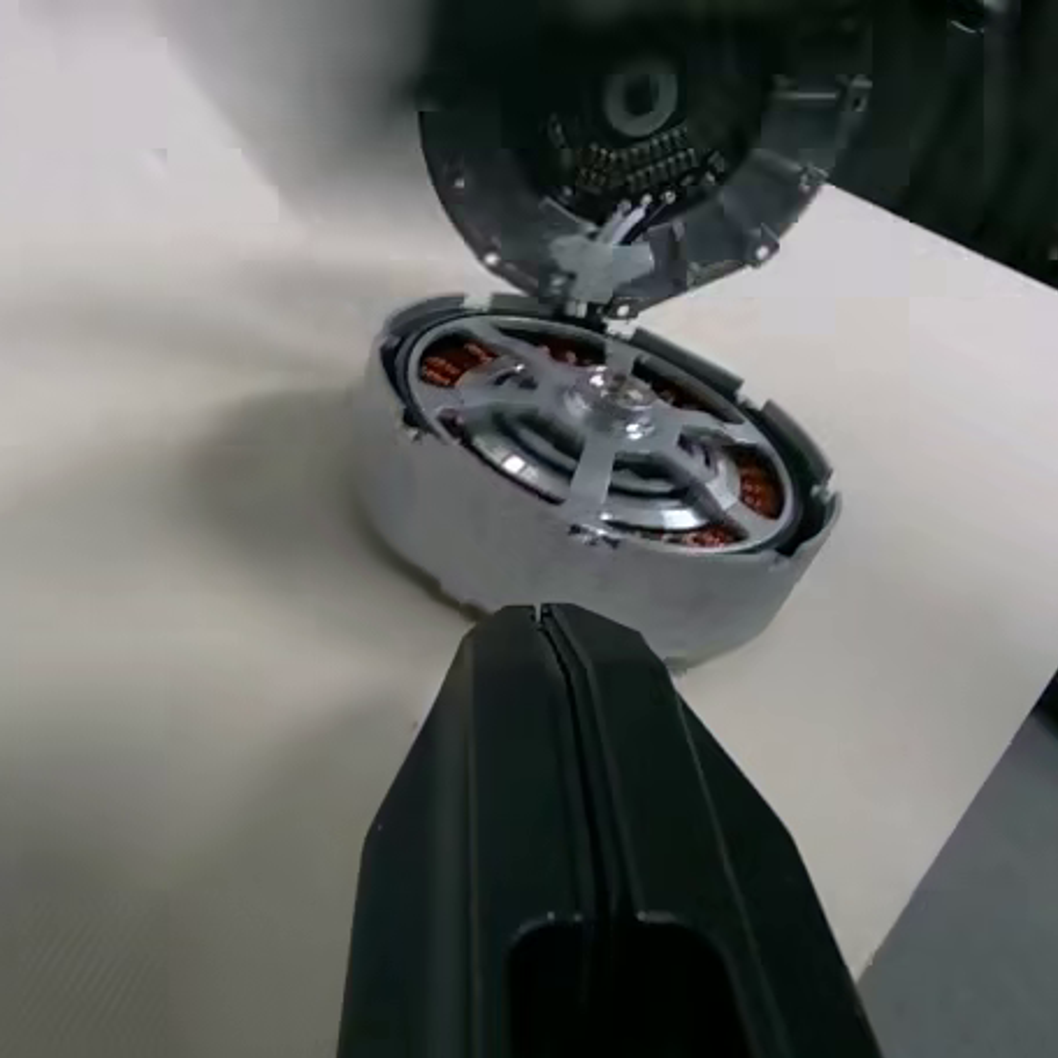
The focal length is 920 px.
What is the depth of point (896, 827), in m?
0.146
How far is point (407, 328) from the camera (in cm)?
17.5
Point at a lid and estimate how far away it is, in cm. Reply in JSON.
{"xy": [616, 163], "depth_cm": 16.9}
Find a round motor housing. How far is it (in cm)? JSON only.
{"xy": [553, 462], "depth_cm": 15.3}
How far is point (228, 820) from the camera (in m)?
0.110
